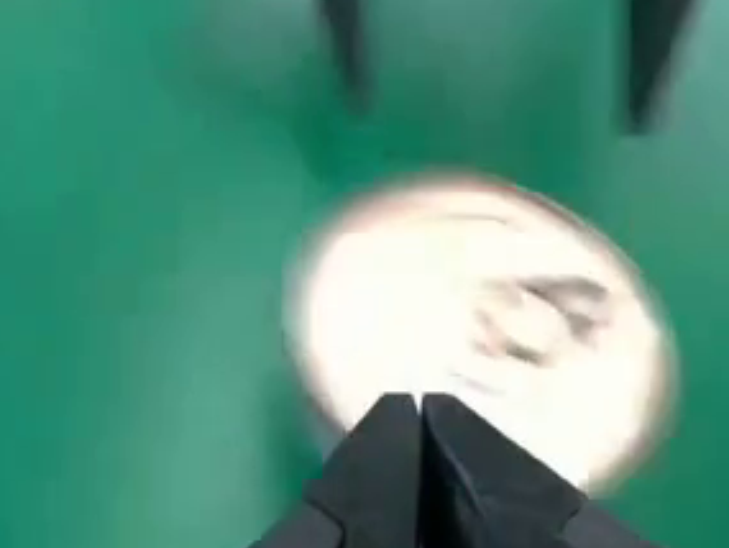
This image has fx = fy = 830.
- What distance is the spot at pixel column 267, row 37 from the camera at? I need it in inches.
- The spot at pixel column 267, row 37 sits about 11.0 inches away.
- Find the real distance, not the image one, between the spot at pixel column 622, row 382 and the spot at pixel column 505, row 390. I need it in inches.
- roughly 1.1 inches
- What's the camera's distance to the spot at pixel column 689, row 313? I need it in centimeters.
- 26.0 centimeters, roughly.
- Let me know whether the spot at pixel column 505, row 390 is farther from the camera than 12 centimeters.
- Yes.
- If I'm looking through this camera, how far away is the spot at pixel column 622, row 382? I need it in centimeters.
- Depth: 18.3 centimeters.
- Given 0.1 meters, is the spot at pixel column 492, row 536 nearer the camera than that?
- Yes.
